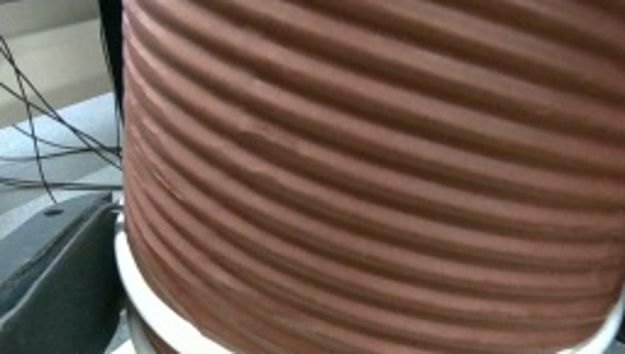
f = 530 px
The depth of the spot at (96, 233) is 8 centimeters.
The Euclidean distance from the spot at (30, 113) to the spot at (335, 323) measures 155 centimeters.
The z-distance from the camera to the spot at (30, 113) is 140 centimeters.
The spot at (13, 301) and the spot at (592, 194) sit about 7 centimeters from each other.
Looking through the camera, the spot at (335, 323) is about 6 centimeters away.
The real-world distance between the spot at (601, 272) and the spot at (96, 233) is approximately 7 centimeters.
